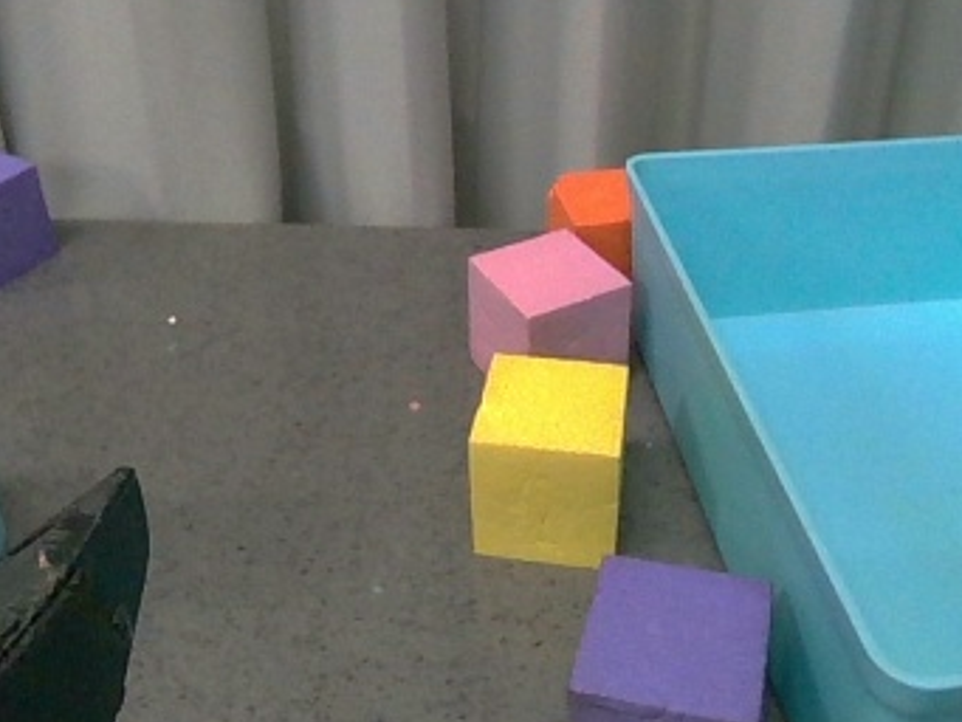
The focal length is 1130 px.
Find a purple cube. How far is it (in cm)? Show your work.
Position in the image: (670, 692)
Edge pixels: (570, 693), (764, 706)
Apparent size = sqrt((764 - 570)**2 + (706 - 693)**2) = 194 px
Physical size ~ 5.8 cm
Distance = focal length * physical size / apparent size = 1130 * 5.8 / 194 = 33.8 cm
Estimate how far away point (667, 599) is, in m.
0.37
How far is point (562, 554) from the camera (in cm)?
46.1
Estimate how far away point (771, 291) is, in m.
0.62
